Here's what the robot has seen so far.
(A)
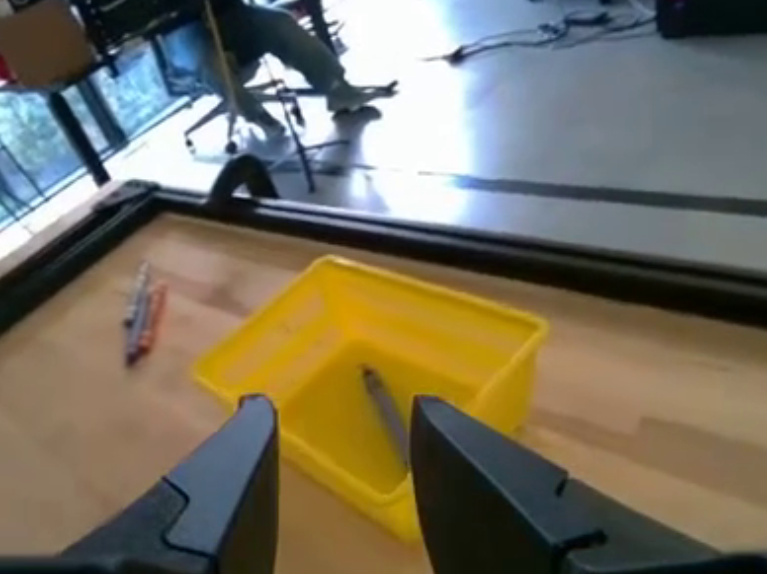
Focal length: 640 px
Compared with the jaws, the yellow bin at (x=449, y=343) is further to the right in the image.
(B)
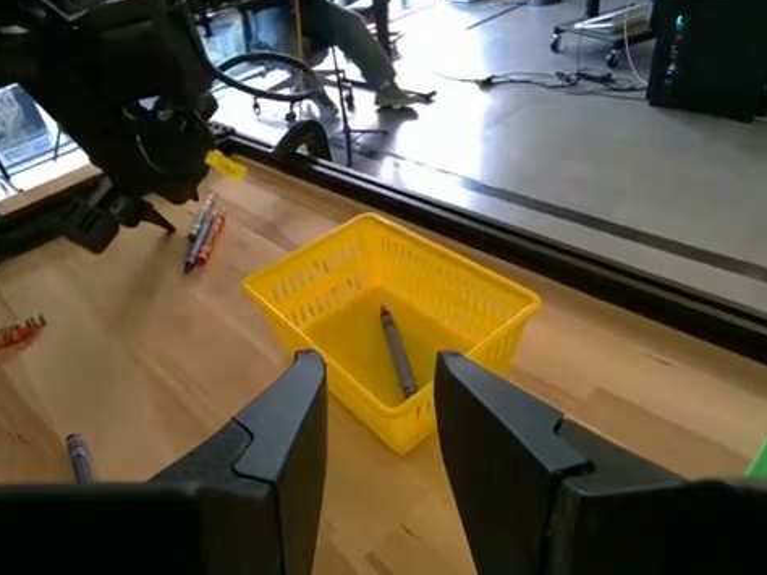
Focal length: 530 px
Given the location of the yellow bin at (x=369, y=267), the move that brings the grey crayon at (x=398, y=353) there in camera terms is 1.5 cm left, 5.6 cm up and 5.9 cm forward.
